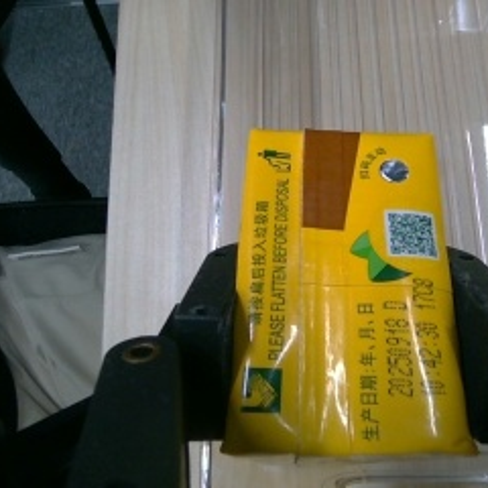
Query: Figure out the length of the yellow juice carton.
Result: 0.056 metres
